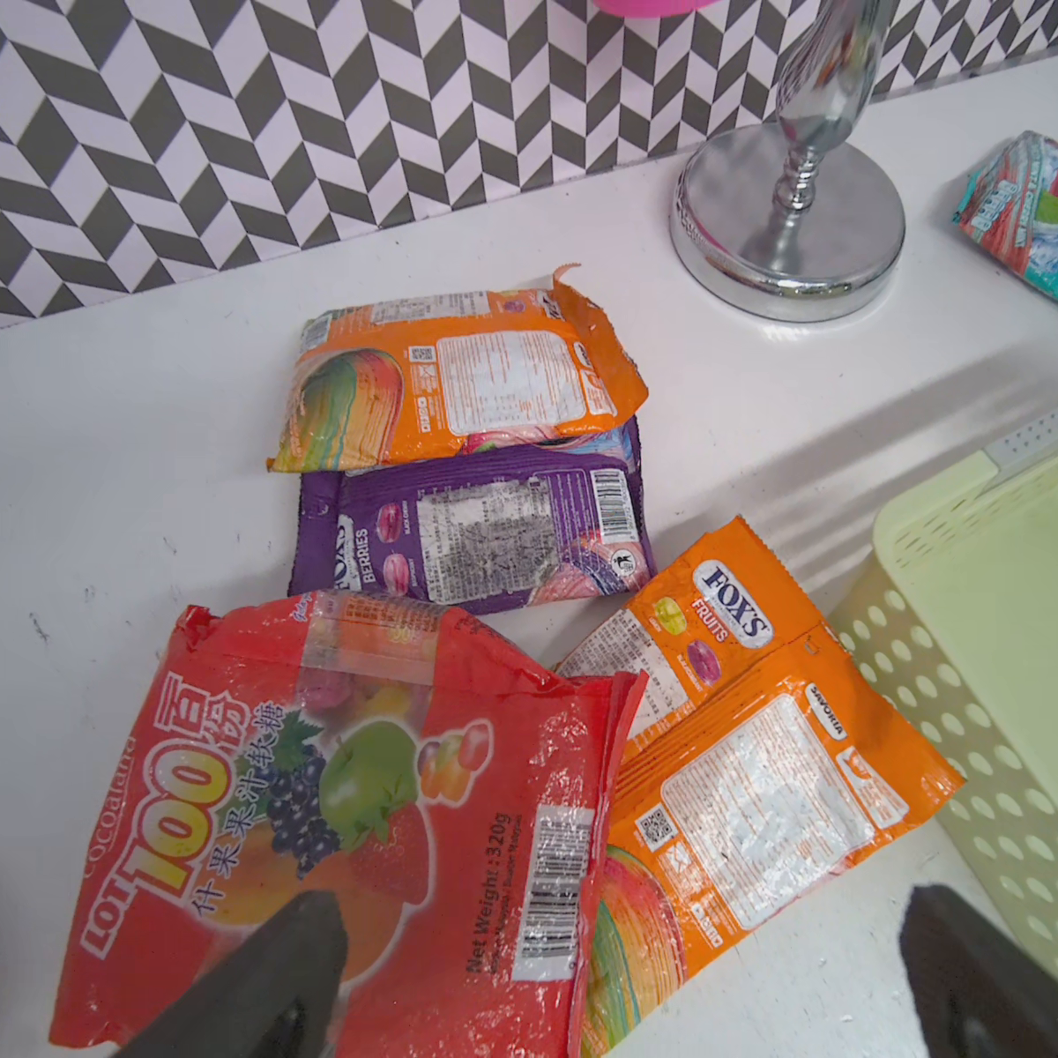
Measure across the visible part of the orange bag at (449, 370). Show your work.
Actual size ≈ 15.8 cm
Edges: (290, 395), (620, 344)
Apparent size = sqrt((620 - 290)^2 + (395 - 344)^2) = 334 px
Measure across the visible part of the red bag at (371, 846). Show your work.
Actual size ≈ 16.7 cm
Edges: (105, 799), (594, 886)
Apparent size = sqrt((594 - 105)^2 + (886 - 799)^2) = 497 px
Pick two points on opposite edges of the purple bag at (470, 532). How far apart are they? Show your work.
Actual size ≈ 16.3 cm
Edges: (294, 561), (642, 504)
Apparent size = sqrt((642 - 294)^2 + (561 - 504)^2) = 353 px
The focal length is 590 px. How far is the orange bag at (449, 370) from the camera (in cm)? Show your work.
Distance = focal length * actual size / apparent size = 590 * 15.8 / 334 = 27.9 cm
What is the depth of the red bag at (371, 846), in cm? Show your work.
Distance = focal length * actual size / apparent size = 590 * 16.7 / 497 = 19.8 cm
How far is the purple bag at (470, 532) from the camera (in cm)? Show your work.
Distance = focal length * actual size / apparent size = 590 * 16.3 / 353 = 27.2 cm
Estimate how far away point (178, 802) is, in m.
0.20
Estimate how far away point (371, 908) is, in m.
0.19
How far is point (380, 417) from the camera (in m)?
0.27
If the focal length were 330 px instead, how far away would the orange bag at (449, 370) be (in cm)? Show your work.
Distance = focal length * actual size / apparent size = 330 * 15.8 / 334 = 15.6 cm
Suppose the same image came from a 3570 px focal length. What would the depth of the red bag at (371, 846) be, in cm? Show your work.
Distance = focal length * actual size / apparent size = 3570 * 16.7 / 497 = 120.0 cm
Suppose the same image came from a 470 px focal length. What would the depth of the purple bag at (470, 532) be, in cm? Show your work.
Distance = focal length * actual size / apparent size = 470 * 16.3 / 353 = 21.7 cm
